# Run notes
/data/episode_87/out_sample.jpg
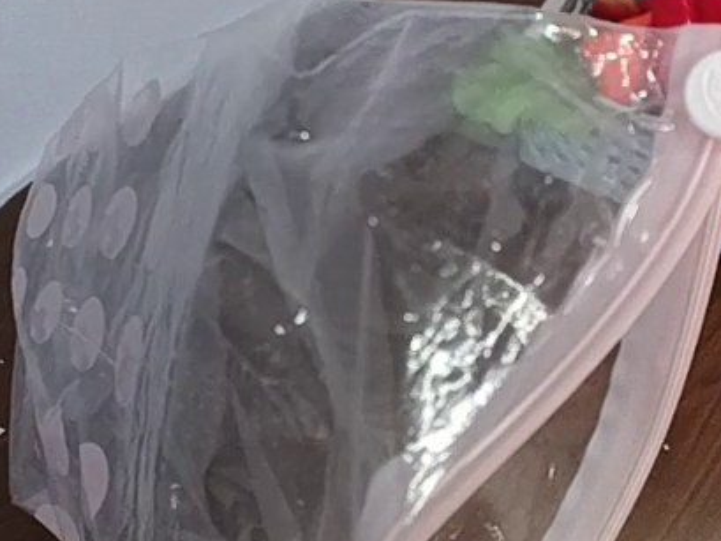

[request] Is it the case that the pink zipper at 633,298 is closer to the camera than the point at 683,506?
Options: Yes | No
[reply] Yes
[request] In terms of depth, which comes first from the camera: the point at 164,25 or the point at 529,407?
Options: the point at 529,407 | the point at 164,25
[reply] the point at 529,407
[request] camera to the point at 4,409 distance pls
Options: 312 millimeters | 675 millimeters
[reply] 312 millimeters
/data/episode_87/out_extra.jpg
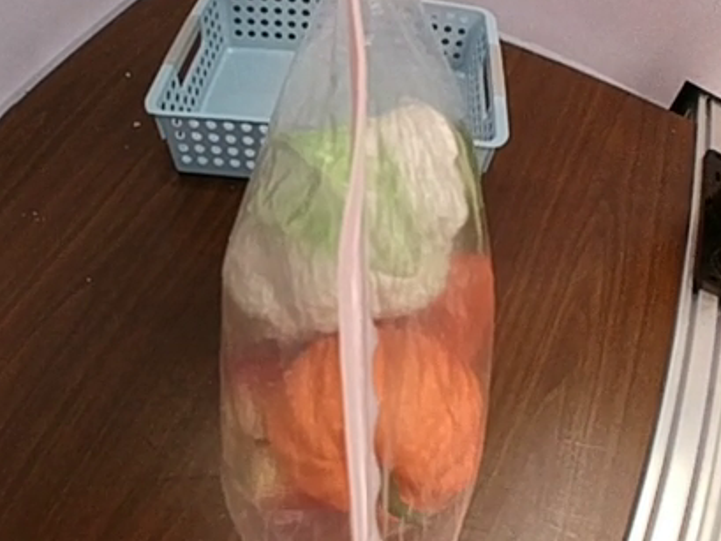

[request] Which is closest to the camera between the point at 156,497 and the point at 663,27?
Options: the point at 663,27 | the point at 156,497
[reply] the point at 156,497
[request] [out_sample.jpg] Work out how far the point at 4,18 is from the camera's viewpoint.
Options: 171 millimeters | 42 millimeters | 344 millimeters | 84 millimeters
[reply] 344 millimeters
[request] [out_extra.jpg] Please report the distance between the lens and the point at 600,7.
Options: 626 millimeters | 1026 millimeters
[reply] 626 millimeters
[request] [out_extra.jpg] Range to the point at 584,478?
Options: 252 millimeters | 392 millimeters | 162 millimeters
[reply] 392 millimeters
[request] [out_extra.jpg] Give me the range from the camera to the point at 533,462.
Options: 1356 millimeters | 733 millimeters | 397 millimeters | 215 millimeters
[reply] 397 millimeters
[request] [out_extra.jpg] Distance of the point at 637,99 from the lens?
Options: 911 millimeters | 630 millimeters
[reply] 630 millimeters
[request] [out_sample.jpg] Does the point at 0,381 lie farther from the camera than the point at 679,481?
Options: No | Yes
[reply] Yes
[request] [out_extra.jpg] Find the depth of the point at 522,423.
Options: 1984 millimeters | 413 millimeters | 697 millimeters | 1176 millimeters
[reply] 413 millimeters
